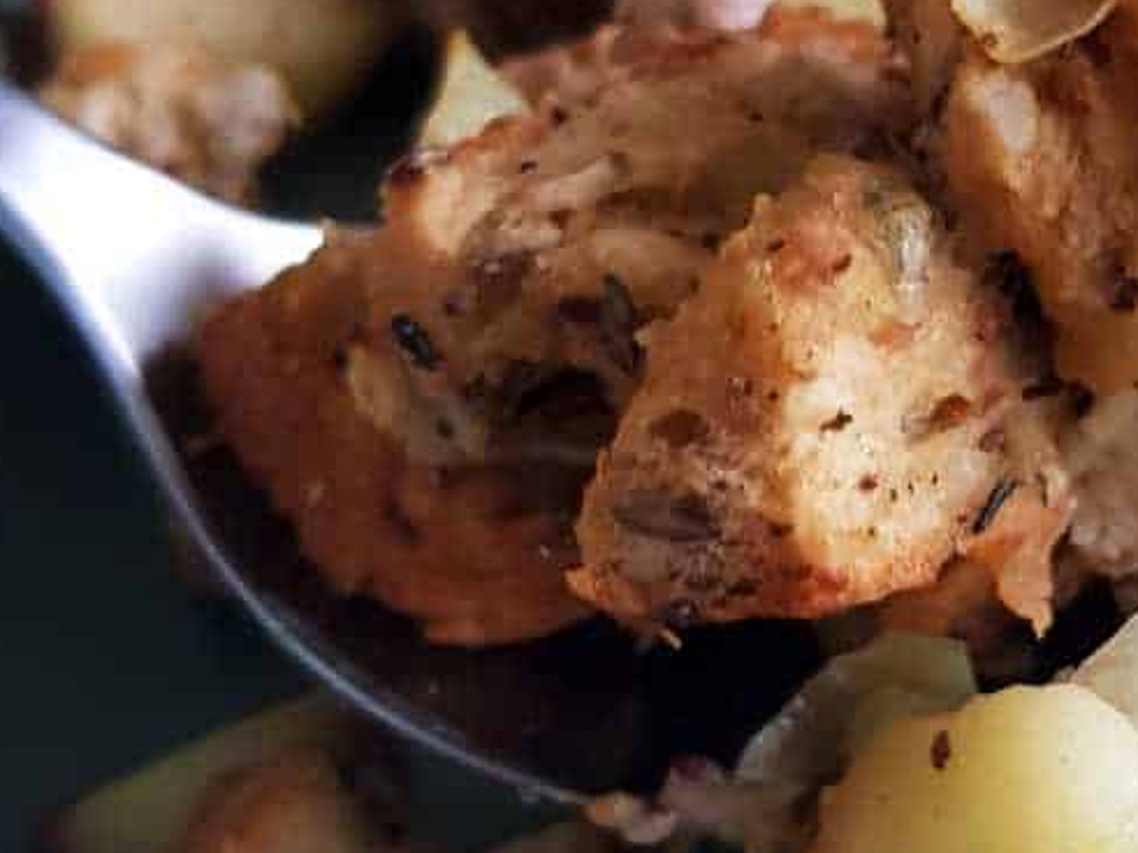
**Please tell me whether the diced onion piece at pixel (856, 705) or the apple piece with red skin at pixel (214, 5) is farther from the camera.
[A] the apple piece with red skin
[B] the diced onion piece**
[A]

